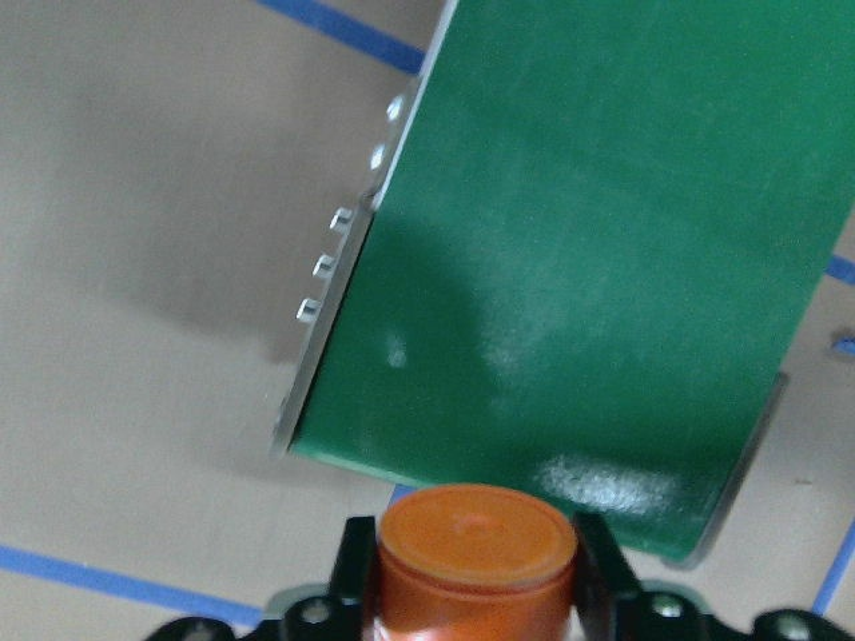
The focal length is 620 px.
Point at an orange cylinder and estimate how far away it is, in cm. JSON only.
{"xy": [476, 557], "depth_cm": 13.2}
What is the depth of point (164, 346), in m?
0.252
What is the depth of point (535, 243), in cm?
19.8
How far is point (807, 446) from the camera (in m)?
0.318
